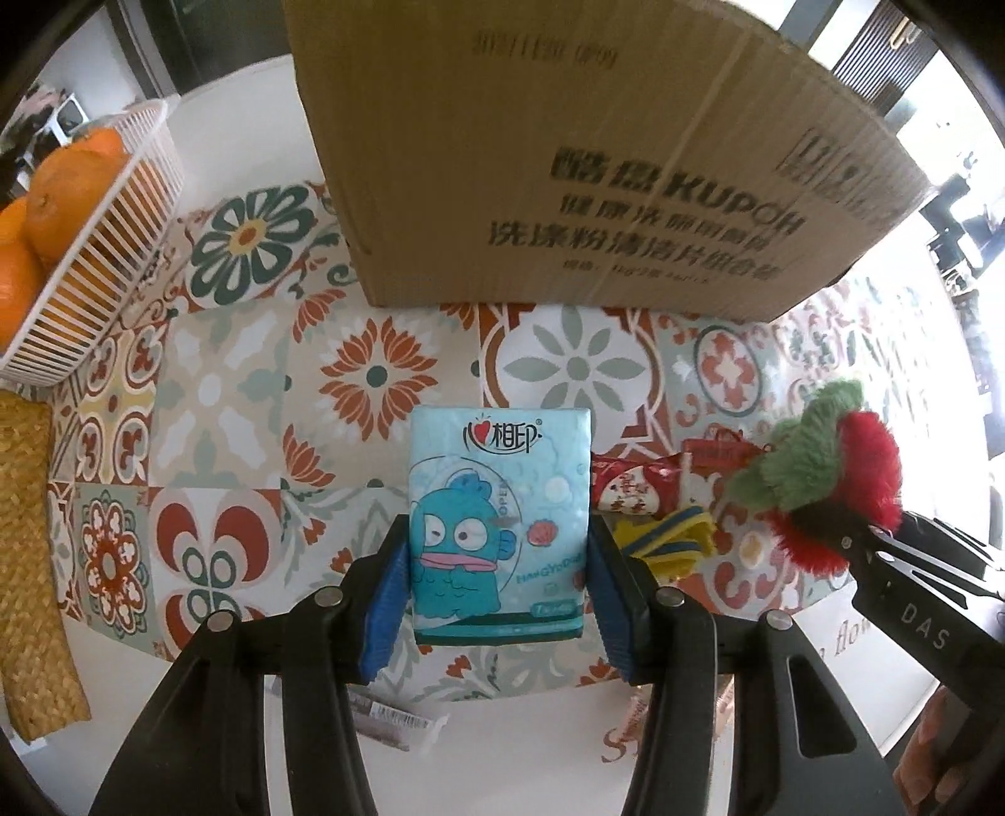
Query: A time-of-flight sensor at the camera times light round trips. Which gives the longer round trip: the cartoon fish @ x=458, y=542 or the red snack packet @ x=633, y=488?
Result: the red snack packet
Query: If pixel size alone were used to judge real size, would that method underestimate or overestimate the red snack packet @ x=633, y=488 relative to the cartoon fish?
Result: underestimate
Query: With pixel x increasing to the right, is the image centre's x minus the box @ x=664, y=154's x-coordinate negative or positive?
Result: negative
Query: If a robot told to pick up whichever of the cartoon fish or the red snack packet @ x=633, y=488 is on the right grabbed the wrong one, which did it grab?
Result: the cartoon fish
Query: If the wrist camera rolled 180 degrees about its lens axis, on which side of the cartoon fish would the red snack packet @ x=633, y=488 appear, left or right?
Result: left
